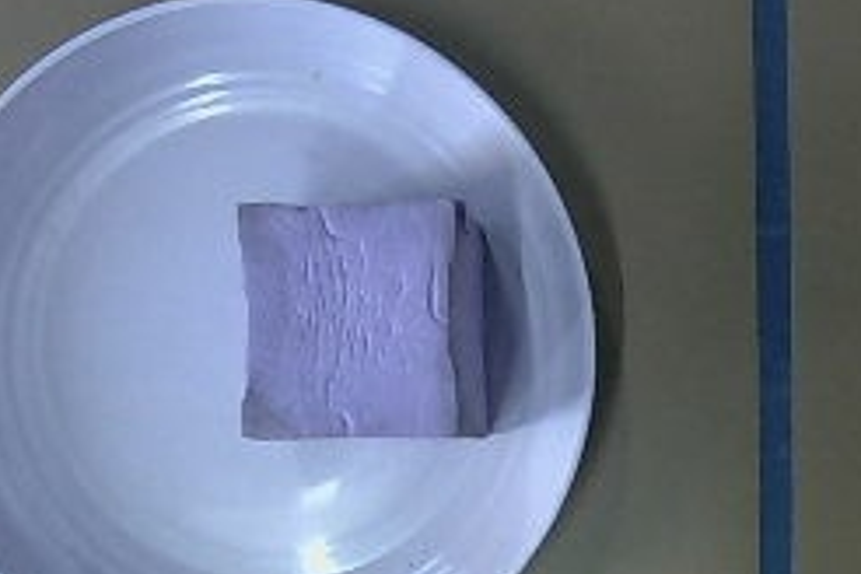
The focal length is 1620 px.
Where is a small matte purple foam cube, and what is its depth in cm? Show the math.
Pixel: (365, 295)
Edges: (251, 322), (482, 317)
Size in pixels = sqrt((482 - 251)**2 + (322 - 317)**2) = 231 px
Real size ~ 6.0 cm
Depth = focal length * real size / size in pixels = 1620 * 6.0 / 231 = 42.1 cm
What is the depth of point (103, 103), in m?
0.46
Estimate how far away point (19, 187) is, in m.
0.47
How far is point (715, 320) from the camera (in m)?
0.47
